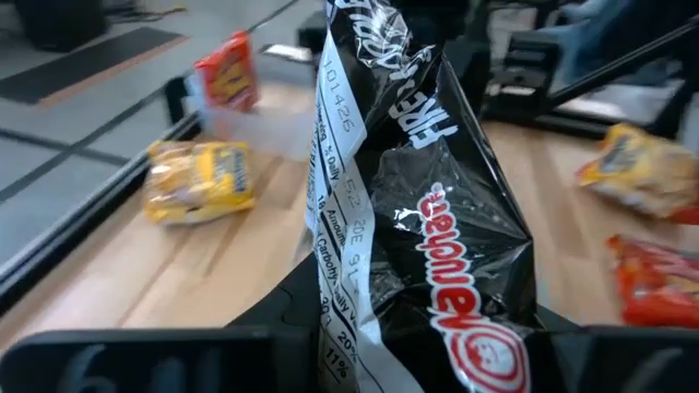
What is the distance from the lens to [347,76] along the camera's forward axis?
8.1cm

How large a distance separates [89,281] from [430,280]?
0.373 m

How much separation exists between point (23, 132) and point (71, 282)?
93.49 inches

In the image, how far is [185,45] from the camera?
320.1 centimetres

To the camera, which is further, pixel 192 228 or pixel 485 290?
pixel 192 228

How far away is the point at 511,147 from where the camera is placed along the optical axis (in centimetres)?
58.0

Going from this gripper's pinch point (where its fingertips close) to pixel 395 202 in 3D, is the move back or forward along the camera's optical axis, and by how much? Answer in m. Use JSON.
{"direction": "back", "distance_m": 0.036}

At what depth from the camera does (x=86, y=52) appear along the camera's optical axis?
2869 mm

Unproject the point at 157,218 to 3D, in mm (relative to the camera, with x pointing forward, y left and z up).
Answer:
(365, 201, -20)

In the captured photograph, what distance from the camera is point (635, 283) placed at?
1.139 feet

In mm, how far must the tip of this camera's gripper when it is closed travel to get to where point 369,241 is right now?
41

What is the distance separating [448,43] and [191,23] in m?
4.205

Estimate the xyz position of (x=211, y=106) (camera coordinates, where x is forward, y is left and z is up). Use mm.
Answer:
(480, 191, 127)

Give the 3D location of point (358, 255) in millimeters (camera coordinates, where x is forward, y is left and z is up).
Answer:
(71, -1, -11)

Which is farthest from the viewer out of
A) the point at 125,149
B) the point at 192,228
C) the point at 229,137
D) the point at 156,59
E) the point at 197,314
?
the point at 156,59

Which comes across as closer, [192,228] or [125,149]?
[192,228]

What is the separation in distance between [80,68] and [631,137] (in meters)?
3.405

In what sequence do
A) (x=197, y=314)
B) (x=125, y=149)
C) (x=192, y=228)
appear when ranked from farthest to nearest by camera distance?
1. (x=125, y=149)
2. (x=192, y=228)
3. (x=197, y=314)

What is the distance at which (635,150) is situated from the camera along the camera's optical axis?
0.478 metres

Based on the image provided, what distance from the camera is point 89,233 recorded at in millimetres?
362

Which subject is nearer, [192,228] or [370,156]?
[370,156]

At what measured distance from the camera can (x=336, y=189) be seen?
0.079m

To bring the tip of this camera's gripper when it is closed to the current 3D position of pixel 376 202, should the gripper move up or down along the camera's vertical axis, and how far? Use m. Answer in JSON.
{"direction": "up", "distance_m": 0.018}

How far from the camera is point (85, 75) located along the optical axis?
258.6cm

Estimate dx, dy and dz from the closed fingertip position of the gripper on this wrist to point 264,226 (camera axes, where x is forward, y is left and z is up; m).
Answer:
(0.290, 0.108, -0.011)

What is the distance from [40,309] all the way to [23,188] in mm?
1892

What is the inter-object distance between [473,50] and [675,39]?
50.1 centimetres
